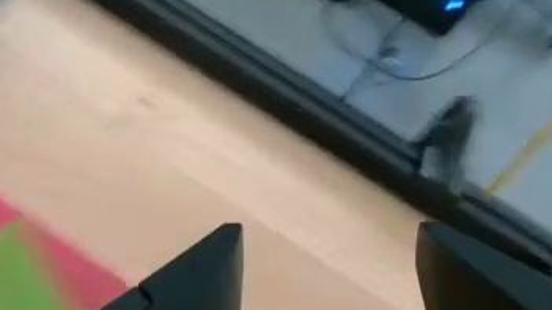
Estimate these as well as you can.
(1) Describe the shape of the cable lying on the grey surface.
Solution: Thin and curved
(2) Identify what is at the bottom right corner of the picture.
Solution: It is a dark gripper finger.
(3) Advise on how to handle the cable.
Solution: Lift it gently and avoid pulling on it, since it may be connected to something.
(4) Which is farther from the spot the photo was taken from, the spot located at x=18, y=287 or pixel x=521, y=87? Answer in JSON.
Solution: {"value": "pixel x=521, y=87"}
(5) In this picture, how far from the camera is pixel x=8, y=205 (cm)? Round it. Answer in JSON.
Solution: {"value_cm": 19}
